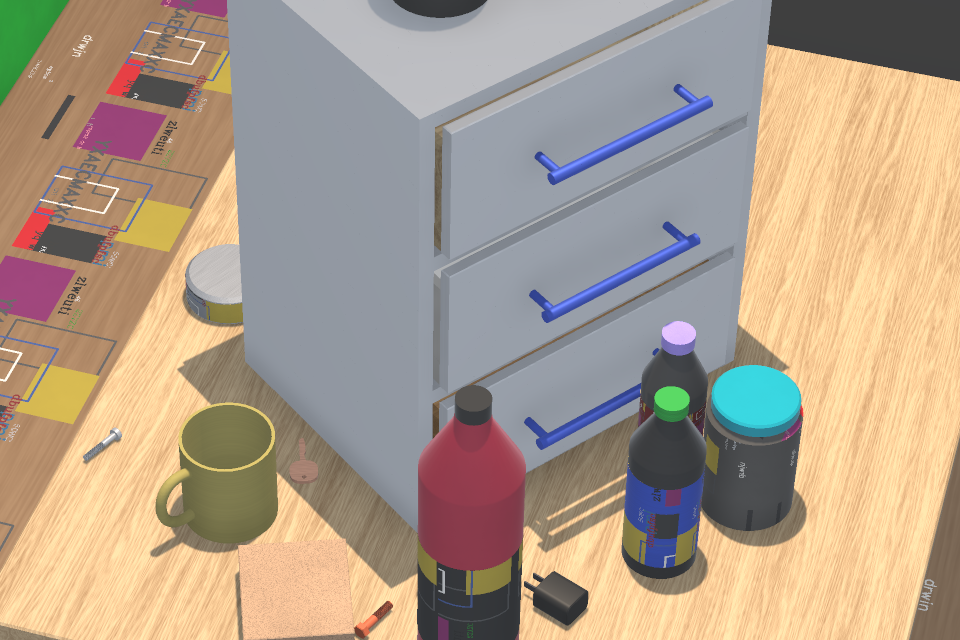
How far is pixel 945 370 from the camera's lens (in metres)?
2.858

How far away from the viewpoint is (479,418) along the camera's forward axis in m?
2.375

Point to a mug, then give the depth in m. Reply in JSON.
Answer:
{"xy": [224, 474], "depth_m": 2.619}

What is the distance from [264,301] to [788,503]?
514mm

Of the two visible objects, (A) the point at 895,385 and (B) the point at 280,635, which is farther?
(A) the point at 895,385

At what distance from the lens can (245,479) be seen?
8.626 ft

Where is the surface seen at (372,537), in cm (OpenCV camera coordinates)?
(-9.7, 19.6, 268.9)

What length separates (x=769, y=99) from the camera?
10.339 ft

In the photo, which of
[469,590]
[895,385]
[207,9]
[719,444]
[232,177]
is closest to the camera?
[469,590]

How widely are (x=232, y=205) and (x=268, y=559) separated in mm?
514

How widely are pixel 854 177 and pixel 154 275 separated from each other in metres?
1.154

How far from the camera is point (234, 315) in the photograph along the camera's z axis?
113.17 inches

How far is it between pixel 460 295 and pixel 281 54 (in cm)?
25.2

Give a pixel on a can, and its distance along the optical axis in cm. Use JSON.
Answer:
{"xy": [216, 284], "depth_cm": 287.7}

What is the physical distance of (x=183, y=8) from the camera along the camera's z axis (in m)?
4.294

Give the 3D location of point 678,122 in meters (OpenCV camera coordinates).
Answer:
(0.166, -0.165, 2.501)

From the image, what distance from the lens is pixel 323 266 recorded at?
2.620 meters

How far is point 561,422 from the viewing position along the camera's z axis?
2.716 metres

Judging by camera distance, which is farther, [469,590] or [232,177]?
[232,177]
